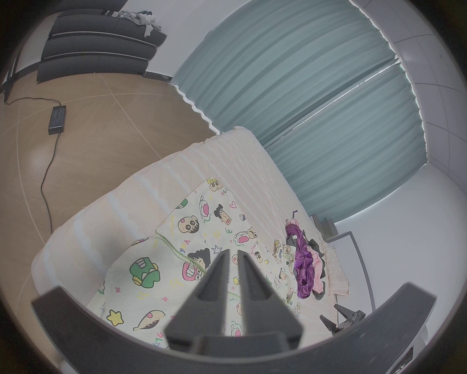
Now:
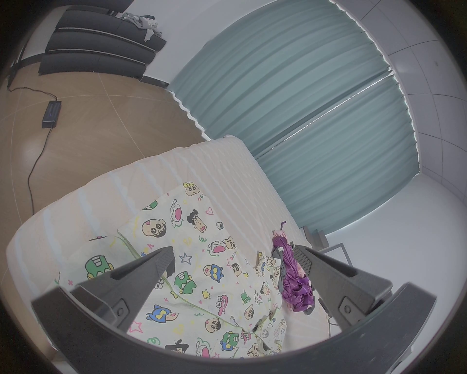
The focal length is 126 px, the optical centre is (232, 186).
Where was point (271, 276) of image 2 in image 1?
[287, 262]
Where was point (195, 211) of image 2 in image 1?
[220, 205]
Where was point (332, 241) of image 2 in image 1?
[341, 229]
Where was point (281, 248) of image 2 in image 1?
[295, 236]
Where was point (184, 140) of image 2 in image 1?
[193, 133]
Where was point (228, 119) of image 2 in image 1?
[234, 110]
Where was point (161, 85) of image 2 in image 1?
[164, 79]
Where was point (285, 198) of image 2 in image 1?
[294, 187]
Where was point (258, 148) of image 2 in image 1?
[266, 138]
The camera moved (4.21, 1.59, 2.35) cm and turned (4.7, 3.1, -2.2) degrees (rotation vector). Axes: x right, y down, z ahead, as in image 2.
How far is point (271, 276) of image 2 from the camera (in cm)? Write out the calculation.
Same point in image 1: (287, 262)
Lens distortion: too large to triangulate
Depth ≈ 41.0 cm
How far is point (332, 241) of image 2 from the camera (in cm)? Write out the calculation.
Same point in image 1: (341, 229)
Lens distortion: too large to triangulate
Depth ≈ 159.2 cm
